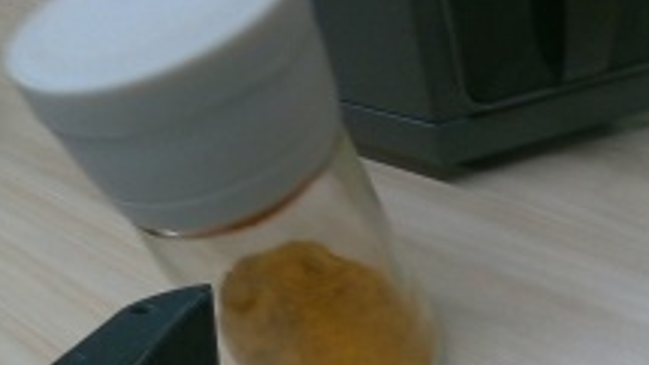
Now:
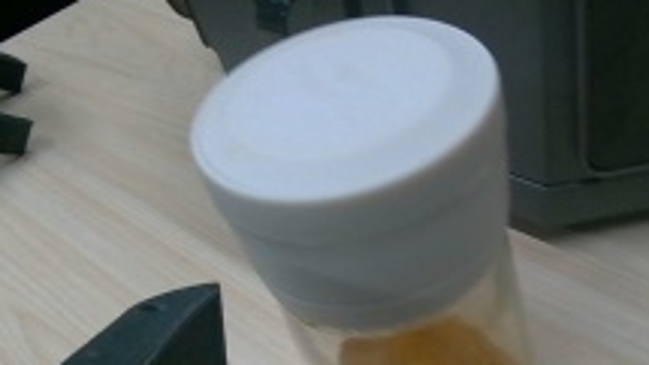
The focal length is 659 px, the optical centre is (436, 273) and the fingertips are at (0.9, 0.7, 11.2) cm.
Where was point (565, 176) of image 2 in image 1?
[452, 112]
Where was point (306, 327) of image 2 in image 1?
[151, 237]
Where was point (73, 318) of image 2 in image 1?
out of view
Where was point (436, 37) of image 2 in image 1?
out of view
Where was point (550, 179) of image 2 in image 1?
[437, 116]
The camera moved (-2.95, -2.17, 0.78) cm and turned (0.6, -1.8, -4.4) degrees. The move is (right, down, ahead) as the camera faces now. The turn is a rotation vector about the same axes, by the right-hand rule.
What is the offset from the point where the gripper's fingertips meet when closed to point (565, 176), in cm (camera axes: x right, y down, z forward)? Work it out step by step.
In image 1: (452, 112)
Lens distortion: small
Without the rotation = (452, 112) rotated by (-0.6, 1.8, 4.4) degrees = (485, 122)
Parallax in x = 485 - 565 = -80 px
Pixels from centre = 485 - 436 = 49 px
Depth = (focal length × move right - pixels from centre × move ahead) / parallax = (659 × (-2.95) - 49 × 0.78) / (-80) = (-1944.05 - 38.22) / (-80) = -1982.27 / (-80) = 24.8 cm
Right of the camera = (x - centre x) × depth / focal length = (565 - 436) × 24.8 / 659 = 4.9 cm
Down from the camera = (y - centre y) × depth / focal length = (176 - 273) × 24.8 / 659 = -3.7 cm
Offset = (right, down, depth) - fingertips = (4.9, -3.7, 24.8) - (0.9, 0.7, 11.2) = (4.0, -4.4, 13.6) cm
If I closed now, would that point be between the fingertips? no
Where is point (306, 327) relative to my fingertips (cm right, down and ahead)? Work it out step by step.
In image 1: (151, 237)
Lens distortion: small
Without the rotation = (151, 237) rotated by (-0.6, 1.8, 4.4) degrees = (179, 224)
Parallax in x = 179 - 306 = -127 px
Pixels from centre = 179 - 436 = -257 px
Depth = (focal length × move right - pixels from centre × move ahead) / parallax = (659 × (-2.95) - (-257) × 0.78) / (-127) = (-1944.05 - (-200.46)) / (-127) = -1743.59 / (-127) = 13.7 cm
Right of the camera = (x - centre x) × depth / focal length = (306 - 436) × 13.7 / 659 = -2.7 cm
Down from the camera = (y - centre y) × depth / focal length = (327 - 273) × 13.7 / 659 = 1.1 cm
Offset = (right, down, depth) - fingertips = (-2.7, 1.1, 13.7) - (0.9, 0.7, 11.2) = (-3.6, 0.4, 2.5) cm
If I closed now, would that point be between the fingertips? no
